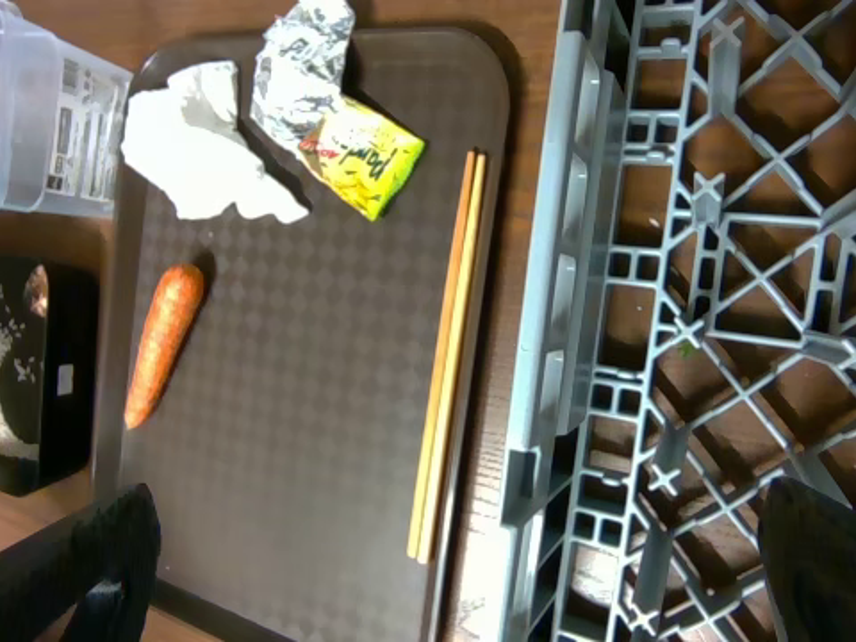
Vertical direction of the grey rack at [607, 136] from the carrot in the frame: up
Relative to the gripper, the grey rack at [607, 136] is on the right.
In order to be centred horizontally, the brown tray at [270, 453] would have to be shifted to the right.
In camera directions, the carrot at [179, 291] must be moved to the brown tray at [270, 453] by 61 millimetres right, 109 millimetres down and 0 millimetres forward.
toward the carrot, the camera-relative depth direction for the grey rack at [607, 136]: farther
